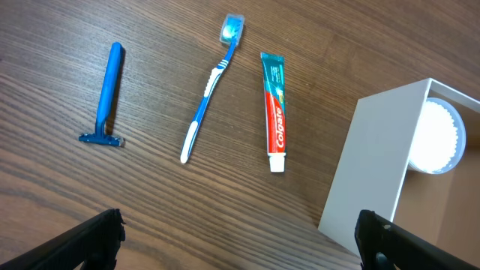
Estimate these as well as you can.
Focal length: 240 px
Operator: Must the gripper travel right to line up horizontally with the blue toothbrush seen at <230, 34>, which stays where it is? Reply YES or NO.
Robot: NO
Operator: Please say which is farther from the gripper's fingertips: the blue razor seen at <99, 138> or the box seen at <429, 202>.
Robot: The box
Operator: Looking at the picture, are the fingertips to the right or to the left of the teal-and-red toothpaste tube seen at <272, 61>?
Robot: Left
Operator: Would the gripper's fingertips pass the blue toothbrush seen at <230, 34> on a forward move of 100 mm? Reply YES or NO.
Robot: NO
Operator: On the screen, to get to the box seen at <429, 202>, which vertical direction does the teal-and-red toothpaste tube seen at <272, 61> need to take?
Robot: Down
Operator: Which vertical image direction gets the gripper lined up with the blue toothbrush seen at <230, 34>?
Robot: Up
